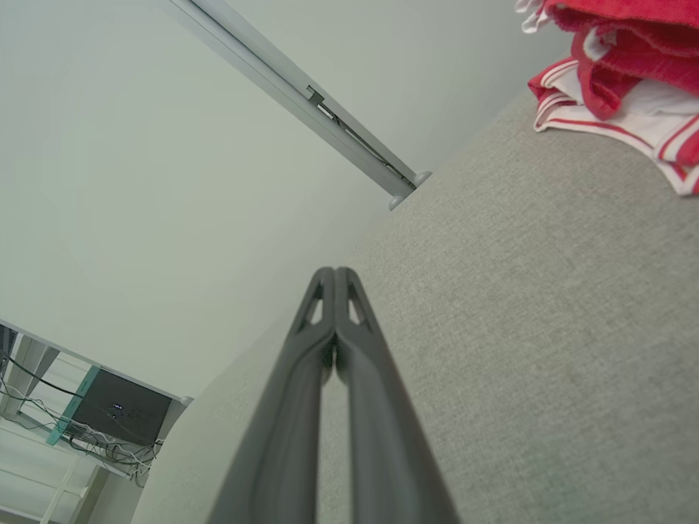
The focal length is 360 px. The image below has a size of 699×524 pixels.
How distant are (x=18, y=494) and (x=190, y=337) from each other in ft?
7.364

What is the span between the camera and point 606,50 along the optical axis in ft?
0.647

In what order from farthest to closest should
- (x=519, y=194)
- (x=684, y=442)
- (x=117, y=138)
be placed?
(x=117, y=138)
(x=519, y=194)
(x=684, y=442)

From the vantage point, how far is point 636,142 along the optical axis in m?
0.195

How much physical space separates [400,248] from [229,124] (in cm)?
45.0

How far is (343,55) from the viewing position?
0.554 metres

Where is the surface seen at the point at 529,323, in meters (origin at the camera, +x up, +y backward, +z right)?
(-0.032, -0.189, 0.094)

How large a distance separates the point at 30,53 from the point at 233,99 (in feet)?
1.125

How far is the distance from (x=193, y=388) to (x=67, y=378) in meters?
1.391

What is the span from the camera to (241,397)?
0.438 meters

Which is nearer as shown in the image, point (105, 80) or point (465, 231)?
point (465, 231)

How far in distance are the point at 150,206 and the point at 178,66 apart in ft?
0.954

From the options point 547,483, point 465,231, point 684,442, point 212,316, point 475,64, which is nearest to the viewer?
point 684,442

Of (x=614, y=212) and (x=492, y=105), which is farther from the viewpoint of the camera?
(x=492, y=105)

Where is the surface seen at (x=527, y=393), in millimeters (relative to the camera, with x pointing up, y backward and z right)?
(-62, -170, 85)

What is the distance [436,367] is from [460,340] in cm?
2.2

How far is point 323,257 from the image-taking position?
0.799m

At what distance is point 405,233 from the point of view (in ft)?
1.142

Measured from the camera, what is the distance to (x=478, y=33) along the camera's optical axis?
53.6 cm

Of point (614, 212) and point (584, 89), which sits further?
point (584, 89)

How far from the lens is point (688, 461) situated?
0.385 ft

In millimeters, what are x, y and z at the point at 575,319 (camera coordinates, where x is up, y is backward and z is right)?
(-27, -171, 108)

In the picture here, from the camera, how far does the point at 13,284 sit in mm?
857
